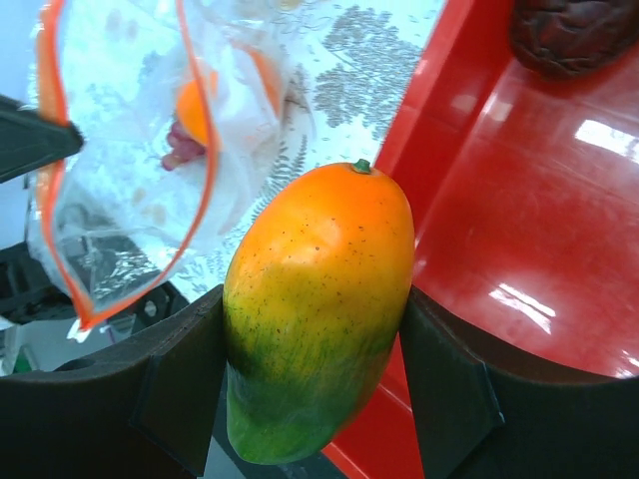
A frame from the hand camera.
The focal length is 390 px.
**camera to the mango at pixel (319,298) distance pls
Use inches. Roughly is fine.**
I'd say 4 inches.

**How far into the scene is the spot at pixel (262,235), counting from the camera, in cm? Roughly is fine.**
Maybe 12 centimetres.

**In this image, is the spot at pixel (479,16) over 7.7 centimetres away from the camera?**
Yep.

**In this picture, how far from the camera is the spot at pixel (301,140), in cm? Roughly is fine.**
I'd say 34 centimetres.

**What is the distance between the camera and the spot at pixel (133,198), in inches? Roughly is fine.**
Maybe 19 inches.

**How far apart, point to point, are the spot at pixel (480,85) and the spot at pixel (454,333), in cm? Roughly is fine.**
Straight line: 19 centimetres.

